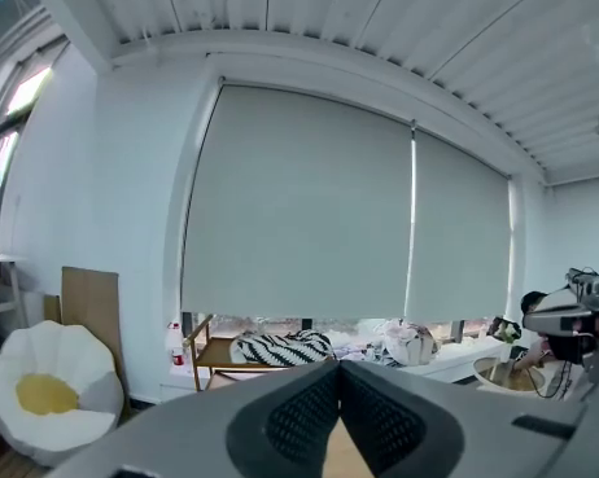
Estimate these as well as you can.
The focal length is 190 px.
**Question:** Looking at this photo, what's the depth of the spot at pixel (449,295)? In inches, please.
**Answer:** Roughly 57.1 in

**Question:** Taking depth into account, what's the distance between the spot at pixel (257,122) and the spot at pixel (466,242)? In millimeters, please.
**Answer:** Roughly 2166 mm

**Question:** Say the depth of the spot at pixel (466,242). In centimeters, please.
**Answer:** Roughly 152.6 cm

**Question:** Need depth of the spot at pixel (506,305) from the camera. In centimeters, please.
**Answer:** Roughly 153.4 cm

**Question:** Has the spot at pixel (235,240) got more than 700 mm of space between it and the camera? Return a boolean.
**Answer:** True

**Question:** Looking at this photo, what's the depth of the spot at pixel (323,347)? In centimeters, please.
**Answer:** Roughly 89.1 cm

